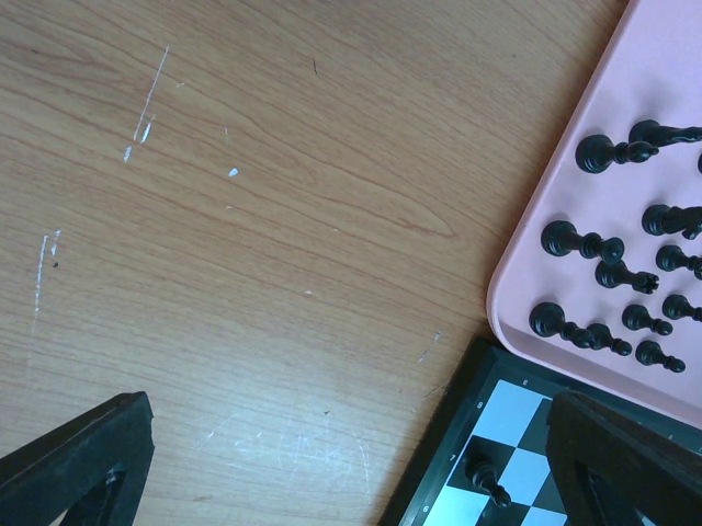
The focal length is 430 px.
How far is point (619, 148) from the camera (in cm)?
19.7
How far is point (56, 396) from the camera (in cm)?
17.6
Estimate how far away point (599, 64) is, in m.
0.20
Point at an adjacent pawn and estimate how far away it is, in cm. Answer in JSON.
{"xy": [562, 240], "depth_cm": 21.2}
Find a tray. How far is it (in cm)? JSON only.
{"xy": [647, 77], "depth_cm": 21.4}
